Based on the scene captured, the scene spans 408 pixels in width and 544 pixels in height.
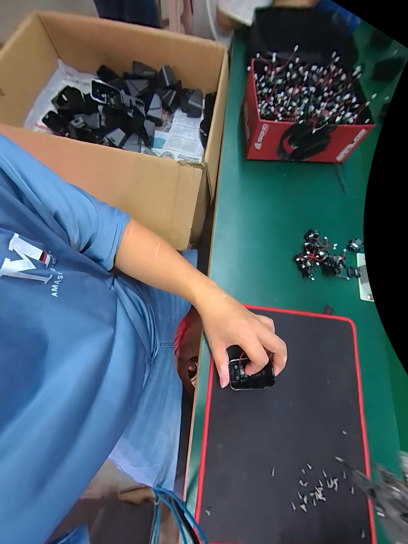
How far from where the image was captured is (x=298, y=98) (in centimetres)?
38.6

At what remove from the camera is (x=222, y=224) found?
16.64 inches

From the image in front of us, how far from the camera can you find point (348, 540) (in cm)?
27.6

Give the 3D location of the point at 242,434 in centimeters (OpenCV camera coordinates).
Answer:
(6.4, 26.8, 31.6)

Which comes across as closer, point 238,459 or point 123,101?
point 238,459

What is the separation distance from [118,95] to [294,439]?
83.9 cm

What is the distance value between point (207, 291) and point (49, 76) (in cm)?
79.3

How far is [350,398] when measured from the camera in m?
0.320

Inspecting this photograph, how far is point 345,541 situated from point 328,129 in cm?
67.0

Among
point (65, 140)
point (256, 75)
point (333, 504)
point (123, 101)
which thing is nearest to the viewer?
point (333, 504)

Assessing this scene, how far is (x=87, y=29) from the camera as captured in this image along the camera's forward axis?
0.465m

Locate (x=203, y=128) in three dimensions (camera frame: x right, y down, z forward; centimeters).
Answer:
(-0.1, -39.5, 52.6)

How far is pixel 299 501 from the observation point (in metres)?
0.288

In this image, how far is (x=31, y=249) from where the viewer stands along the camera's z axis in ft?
0.653

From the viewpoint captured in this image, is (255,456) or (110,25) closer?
(255,456)

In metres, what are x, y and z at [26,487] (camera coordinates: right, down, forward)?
(-0.138, 0.167, 0.148)

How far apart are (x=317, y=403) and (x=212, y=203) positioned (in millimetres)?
467

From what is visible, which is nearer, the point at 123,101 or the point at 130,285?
the point at 130,285

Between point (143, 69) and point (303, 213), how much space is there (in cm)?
58.3

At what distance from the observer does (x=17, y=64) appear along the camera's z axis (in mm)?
560

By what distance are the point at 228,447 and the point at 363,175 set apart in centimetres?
65.5

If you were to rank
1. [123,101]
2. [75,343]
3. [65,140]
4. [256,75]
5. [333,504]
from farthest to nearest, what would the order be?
[123,101] > [256,75] > [65,140] > [333,504] > [75,343]

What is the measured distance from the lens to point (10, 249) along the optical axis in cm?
17.9
